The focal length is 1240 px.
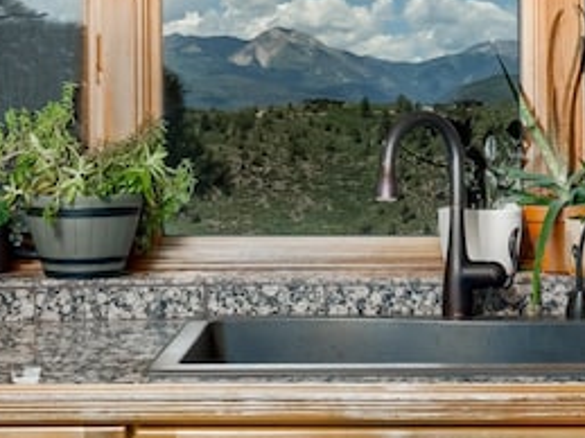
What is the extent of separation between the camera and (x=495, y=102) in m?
2.68

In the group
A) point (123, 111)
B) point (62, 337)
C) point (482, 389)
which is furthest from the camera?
point (123, 111)

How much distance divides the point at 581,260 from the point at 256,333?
0.63m

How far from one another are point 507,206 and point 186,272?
687 millimetres

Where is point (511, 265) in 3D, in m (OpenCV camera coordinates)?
(0.43, 0.09, 2.46)

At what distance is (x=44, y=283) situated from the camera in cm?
246

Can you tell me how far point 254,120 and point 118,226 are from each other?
0.41m

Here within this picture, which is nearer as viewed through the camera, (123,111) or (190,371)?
(190,371)

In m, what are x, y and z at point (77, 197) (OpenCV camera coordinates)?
(-0.42, -0.04, 2.44)

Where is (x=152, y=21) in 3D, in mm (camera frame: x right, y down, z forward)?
(-303, -428, 2679)

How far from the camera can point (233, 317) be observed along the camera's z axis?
243 cm

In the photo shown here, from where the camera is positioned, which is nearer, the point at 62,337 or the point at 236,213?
the point at 62,337

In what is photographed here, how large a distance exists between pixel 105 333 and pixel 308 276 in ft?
1.45

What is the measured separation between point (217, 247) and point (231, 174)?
159mm

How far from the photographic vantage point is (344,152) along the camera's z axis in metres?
2.69

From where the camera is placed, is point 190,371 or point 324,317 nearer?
point 190,371

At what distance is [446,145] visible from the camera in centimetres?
250

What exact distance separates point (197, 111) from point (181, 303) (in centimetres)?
47

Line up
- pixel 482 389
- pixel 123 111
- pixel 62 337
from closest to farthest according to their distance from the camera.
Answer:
pixel 482 389 → pixel 62 337 → pixel 123 111

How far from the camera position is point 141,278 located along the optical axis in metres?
2.50

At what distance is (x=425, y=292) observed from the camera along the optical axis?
8.02 feet

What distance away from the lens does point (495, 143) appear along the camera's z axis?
2656 millimetres

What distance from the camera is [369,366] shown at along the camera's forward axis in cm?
193
